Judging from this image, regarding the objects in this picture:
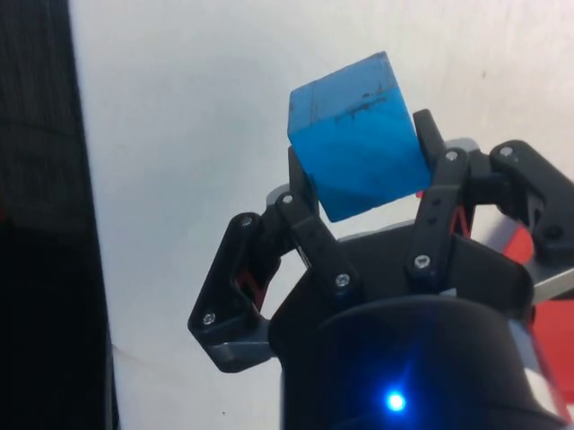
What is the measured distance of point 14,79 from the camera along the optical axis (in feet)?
4.124

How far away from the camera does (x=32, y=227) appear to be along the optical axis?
1496mm

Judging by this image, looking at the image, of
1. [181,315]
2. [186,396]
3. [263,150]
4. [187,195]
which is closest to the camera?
[263,150]

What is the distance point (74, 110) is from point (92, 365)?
0.591 meters

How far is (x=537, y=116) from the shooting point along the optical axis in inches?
16.00

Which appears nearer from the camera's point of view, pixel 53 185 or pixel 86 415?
pixel 86 415

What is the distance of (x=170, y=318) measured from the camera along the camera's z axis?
0.546 metres

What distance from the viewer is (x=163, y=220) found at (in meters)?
0.478

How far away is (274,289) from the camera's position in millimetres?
517

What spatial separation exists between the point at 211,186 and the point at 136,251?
103mm

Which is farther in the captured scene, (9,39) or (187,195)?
(9,39)

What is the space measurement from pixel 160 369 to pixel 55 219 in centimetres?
102.8

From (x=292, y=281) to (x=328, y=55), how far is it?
212 millimetres

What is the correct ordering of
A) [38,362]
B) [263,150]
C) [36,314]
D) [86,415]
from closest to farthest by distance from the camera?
1. [263,150]
2. [86,415]
3. [38,362]
4. [36,314]

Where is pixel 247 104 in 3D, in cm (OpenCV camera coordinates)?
(-3.2, -9.1, 41.2)

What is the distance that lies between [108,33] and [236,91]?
98mm

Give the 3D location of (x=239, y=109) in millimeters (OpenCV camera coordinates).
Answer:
(-38, -88, 415)

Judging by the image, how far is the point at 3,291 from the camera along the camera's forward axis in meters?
1.316

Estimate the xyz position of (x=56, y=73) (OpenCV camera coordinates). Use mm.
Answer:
(-526, -343, 1244)

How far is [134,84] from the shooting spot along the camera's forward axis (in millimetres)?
409

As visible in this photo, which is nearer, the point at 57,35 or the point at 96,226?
the point at 96,226

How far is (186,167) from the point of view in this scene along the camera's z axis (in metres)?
0.446

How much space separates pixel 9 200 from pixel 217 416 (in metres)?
1.085
